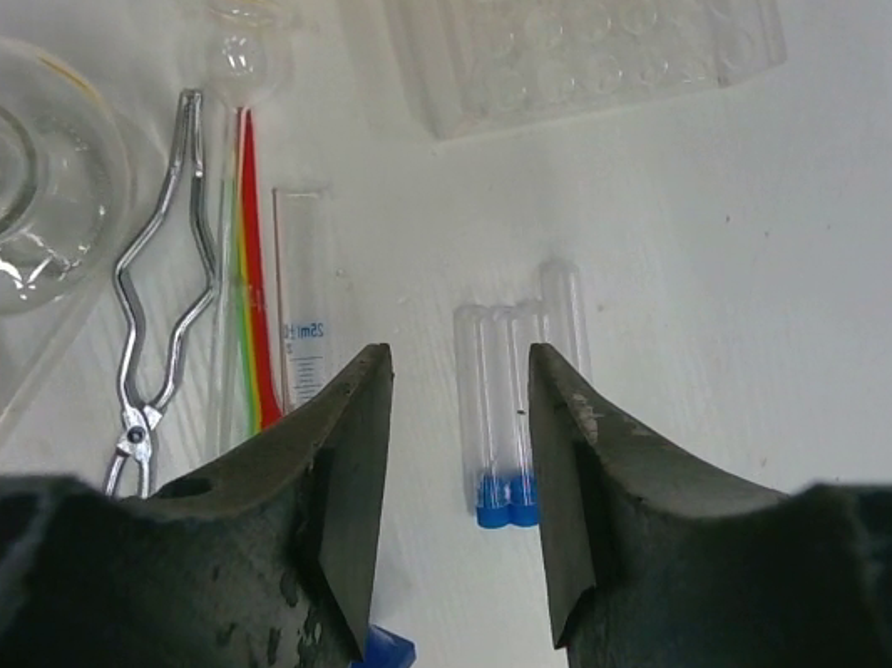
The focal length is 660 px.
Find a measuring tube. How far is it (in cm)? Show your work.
Pixel: (302, 228)
Opposite edges: (278, 301), (328, 301)
Size in pixels = 328 - 278 = 50 px
True size ~ 1.8 cm
Distance from the camera = focal length * true size / size in pixels = 660 * 1.8 / 50 = 23.8 cm
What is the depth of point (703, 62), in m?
0.277
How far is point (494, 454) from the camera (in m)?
0.256
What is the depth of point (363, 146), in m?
0.245
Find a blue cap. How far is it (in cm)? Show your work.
Pixel: (492, 508)
Opposite edges: (486, 474), (494, 528)
Size in pixels = sqrt((494 - 486)**2 + (528 - 474)**2) = 55 px
True size ~ 2.0 cm
Distance from the camera = focal length * true size / size in pixels = 660 * 2.0 / 55 = 24.0 cm
